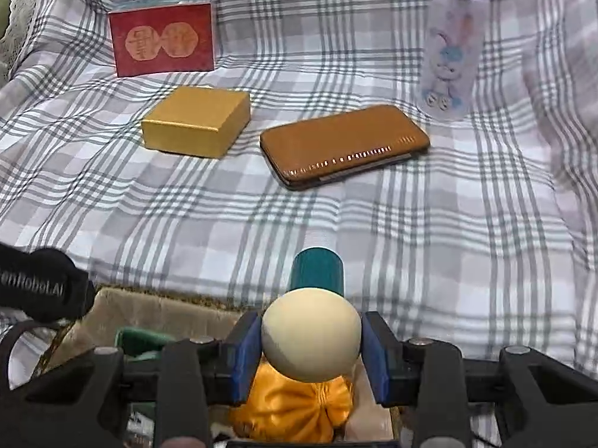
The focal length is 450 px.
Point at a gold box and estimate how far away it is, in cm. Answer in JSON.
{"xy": [200, 121], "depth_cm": 40.8}
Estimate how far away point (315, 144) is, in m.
0.405
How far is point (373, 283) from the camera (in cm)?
30.7
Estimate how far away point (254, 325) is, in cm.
13.0
